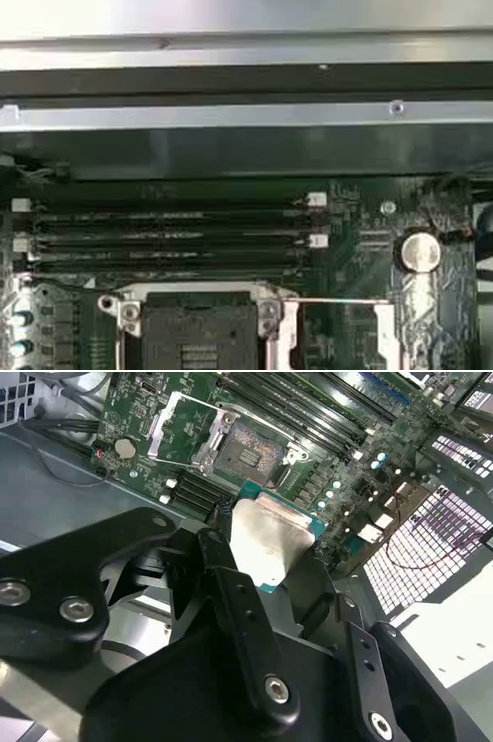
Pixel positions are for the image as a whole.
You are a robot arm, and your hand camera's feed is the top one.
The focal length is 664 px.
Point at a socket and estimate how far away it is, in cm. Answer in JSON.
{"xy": [204, 334], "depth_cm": 33.5}
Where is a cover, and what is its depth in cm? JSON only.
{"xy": [387, 369], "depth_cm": 29.3}
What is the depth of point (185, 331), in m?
0.336
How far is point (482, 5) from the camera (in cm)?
36.9
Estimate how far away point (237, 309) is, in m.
0.336
